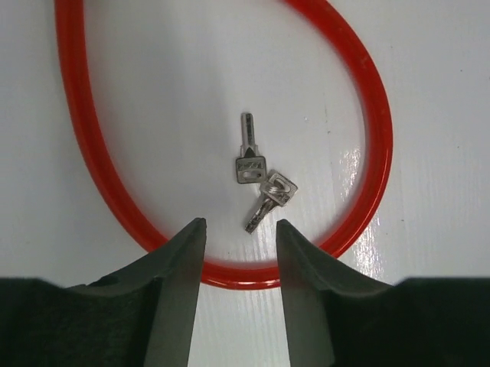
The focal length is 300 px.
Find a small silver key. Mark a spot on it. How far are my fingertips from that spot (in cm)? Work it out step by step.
Where the fingertips would meet: pixel (239, 225), depth ~ 14.9 cm
Small silver key: pixel (278, 190), depth ~ 18.2 cm
Ahead = object depth - fingertip depth = 18.2 - 14.9 = 3.3 cm
Right of the fingertips ~ 2.3 cm
Down from the fingertips ~ -1.7 cm
Total distance = sqrt(ahead**2 + right**2 + down**2) = sqrt(3.3**2 + 2.3**2 + (-1.7)**2) = 4.4 cm
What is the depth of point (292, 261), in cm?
9.3
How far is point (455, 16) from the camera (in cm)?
18.5
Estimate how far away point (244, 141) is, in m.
0.175
